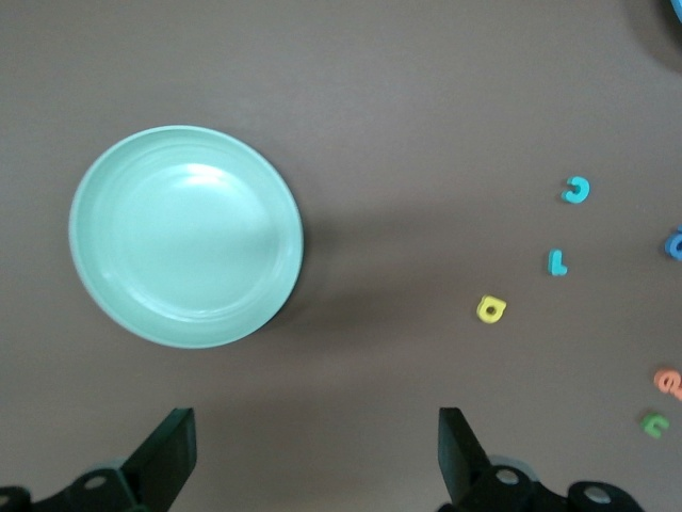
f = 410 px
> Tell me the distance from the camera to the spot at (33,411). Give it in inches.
16.1
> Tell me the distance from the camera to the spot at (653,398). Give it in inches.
18.2
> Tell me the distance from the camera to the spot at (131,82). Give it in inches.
13.9
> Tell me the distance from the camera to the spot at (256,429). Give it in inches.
17.0
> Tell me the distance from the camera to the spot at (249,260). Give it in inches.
15.2
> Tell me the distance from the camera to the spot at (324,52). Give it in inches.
14.1
